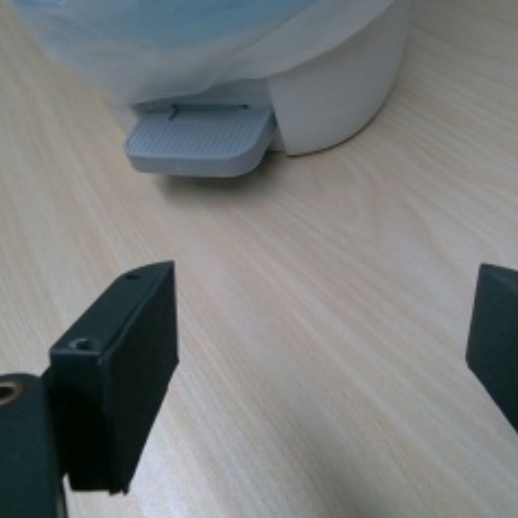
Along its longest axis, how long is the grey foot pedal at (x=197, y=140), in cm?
7 centimetres
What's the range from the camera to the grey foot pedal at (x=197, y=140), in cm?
21 centimetres
